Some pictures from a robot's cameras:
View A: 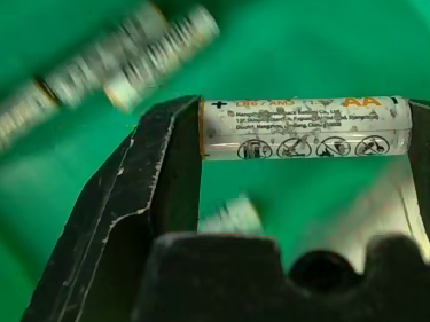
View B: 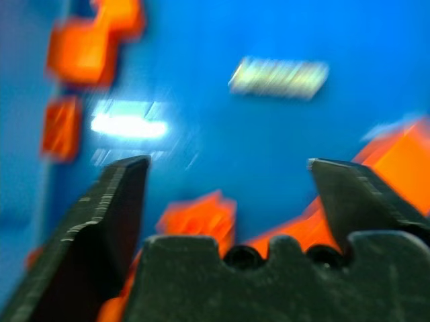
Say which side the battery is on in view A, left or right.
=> right
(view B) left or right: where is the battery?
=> right
